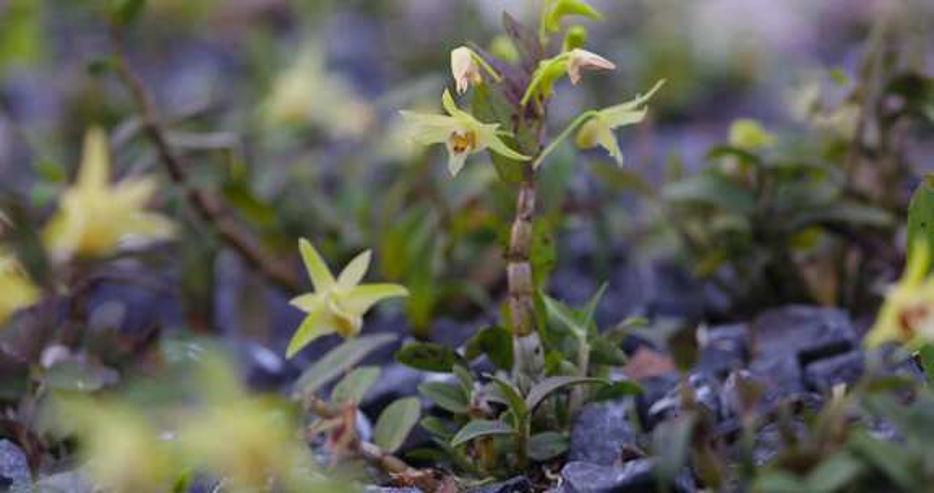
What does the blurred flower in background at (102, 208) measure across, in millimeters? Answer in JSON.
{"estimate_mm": 30}
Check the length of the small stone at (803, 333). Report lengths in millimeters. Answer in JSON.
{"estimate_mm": 26}
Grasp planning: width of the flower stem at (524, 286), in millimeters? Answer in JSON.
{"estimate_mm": 5}
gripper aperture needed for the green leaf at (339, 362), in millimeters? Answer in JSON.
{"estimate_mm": 6}
